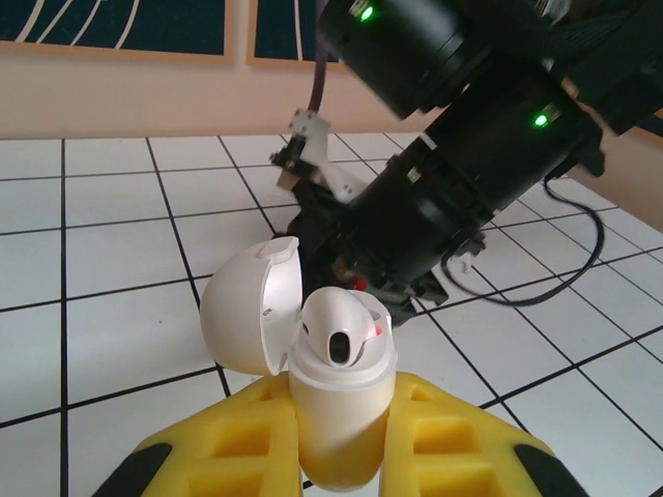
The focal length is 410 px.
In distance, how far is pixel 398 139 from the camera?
2.407ft

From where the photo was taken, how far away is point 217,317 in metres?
0.072

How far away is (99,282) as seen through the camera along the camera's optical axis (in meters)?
0.348

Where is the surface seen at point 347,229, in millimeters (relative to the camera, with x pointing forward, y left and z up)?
(205, -9, 11)

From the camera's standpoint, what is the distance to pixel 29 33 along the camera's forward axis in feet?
1.484

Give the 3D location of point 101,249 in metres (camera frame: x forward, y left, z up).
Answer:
(0.380, 0.213, 0.002)

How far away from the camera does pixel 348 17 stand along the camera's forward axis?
0.561ft

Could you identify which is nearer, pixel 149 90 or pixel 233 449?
pixel 233 449

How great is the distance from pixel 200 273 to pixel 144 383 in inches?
4.68

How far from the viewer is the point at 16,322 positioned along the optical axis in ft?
0.993

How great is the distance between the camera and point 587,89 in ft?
0.480

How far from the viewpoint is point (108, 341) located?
305 millimetres

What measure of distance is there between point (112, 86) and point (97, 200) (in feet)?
0.583

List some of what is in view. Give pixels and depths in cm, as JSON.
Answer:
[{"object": "white charging case", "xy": [340, 378], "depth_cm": 7.0}, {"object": "lid", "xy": [249, 316], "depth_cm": 6.9}]

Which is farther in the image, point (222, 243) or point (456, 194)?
point (222, 243)

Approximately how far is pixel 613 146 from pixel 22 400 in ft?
2.934

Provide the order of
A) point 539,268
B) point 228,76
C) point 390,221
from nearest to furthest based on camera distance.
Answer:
point 390,221 < point 539,268 < point 228,76

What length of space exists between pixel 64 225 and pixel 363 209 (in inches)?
13.11
